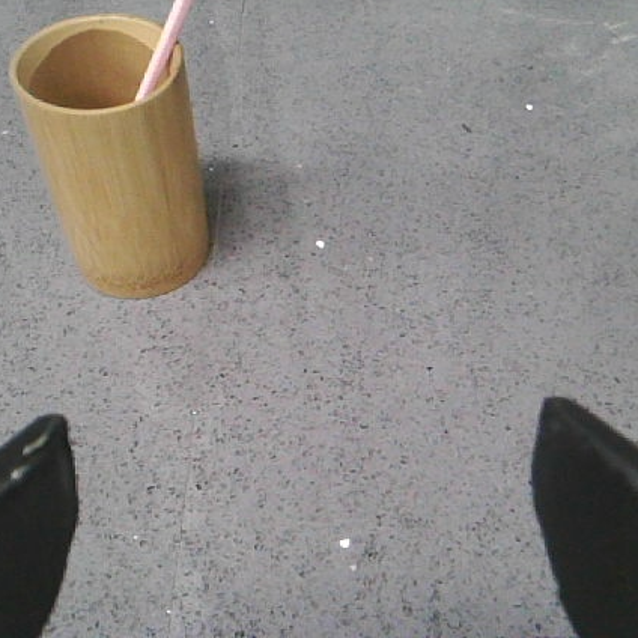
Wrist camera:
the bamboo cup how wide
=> 7.3 cm
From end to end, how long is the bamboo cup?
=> 14.6 cm
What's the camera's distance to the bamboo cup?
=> 33.1 cm
